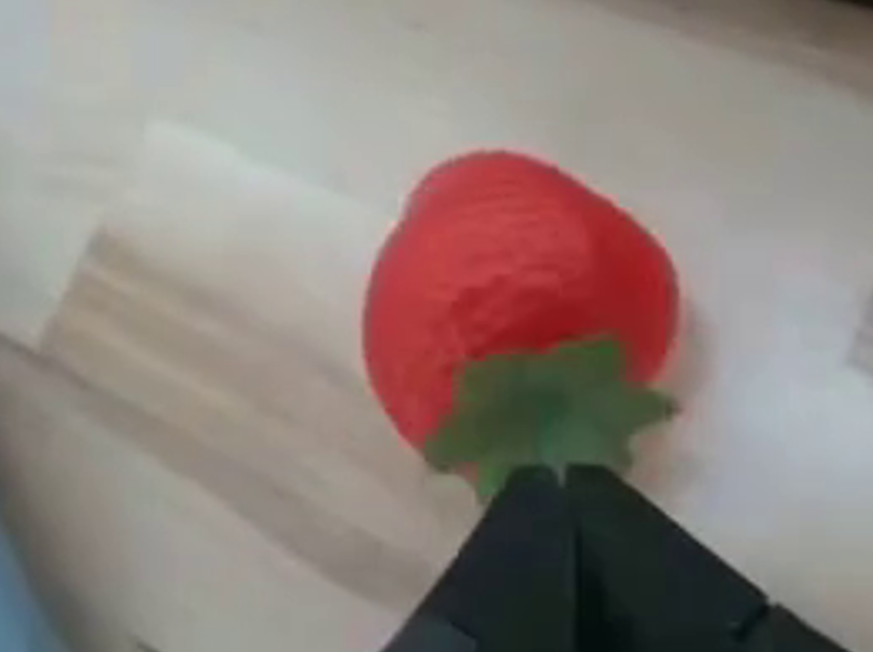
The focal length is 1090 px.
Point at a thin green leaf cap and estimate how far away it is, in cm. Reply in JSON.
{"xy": [550, 412], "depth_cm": 13.1}
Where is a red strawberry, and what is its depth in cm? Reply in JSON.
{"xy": [520, 315], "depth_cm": 12.8}
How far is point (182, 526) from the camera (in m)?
0.16
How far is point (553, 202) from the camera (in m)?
0.13
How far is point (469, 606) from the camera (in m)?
0.07
